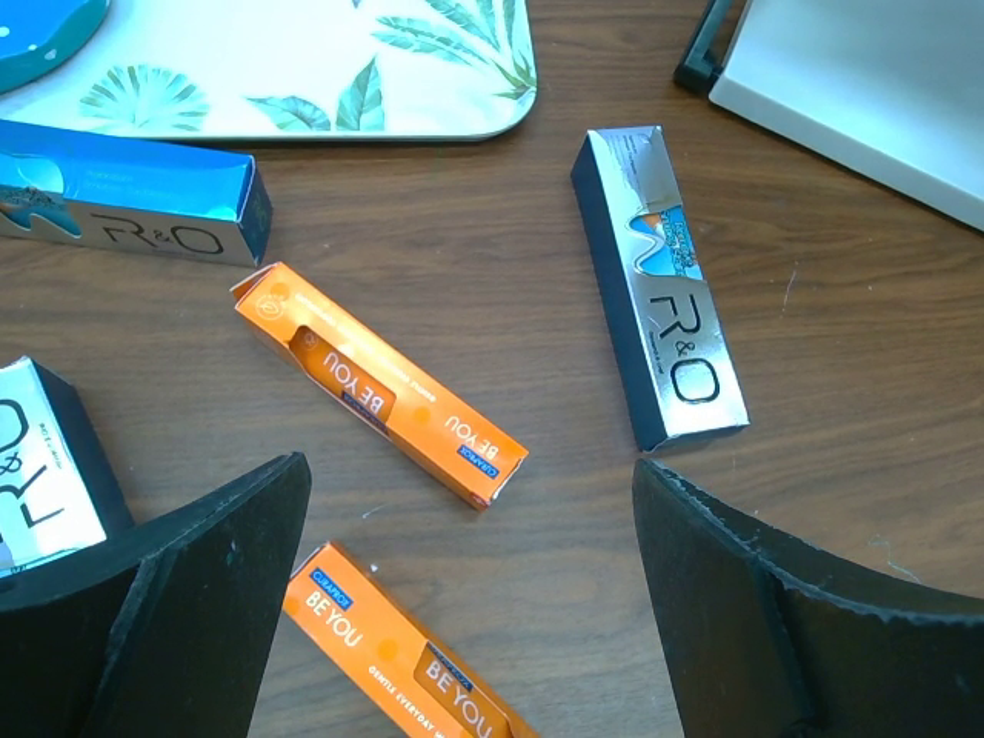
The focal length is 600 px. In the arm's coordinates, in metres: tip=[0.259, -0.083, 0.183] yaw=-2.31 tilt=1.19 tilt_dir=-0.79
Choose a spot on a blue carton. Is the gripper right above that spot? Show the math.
Blue carton: at (77, 188)
Spot straight below the gripper: (444, 534)
Error right in the picture ≈ -0.185 m
Error up in the picture ≈ 0.156 m
Picture right, in the arm's axes = (cos(yaw), sin(yaw)) = (cos(-2.31), sin(-2.31)) = (-0.674, -0.739)
Picture up, in the arm's axes = (-sin(yaw), cos(yaw)) = (0.739, -0.674)
Move = error right * picture right + error up * picture up = -0.185 * (-0.674, -0.739) + 0.156 * (0.739, -0.674) = (0.240, 0.032) m
New position = tip + move = (0.259, -0.083) + (0.240, 0.032) = (0.499, -0.051) m
Length of the move = sqrt(0.240^2 + 0.032^2) = 0.242 m
Lined up (within 0.02 m)? 0.242 >= 0.02, so no
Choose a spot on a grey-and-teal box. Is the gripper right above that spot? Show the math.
Grey-and-teal box: at (661, 314)
Spot straight below the gripper: (444, 534)
Error right in the picture ≈ 0.111 m
Error up in the picture ≈ 0.111 m
Picture right, in the arm's axes = (cos(yaw), sin(yaw)) = (cos(-2.31), sin(-2.31)) = (-0.674, -0.739)
Picture up, in the arm's axes = (-sin(yaw), cos(yaw)) = (0.739, -0.674)
Move = error right * picture right + error up * picture up = 0.111 * (-0.674, -0.739) + 0.111 * (0.739, -0.674) = (0.007, -0.157) m
New position = tip + move = (0.259, -0.083) + (0.007, -0.157) = (0.266, -0.240) m
Length of the move = sqrt(0.007^2 + (-0.157)^2) = 0.157 m
Lined up (within 0.02 m)? 0.157 >= 0.02, so no
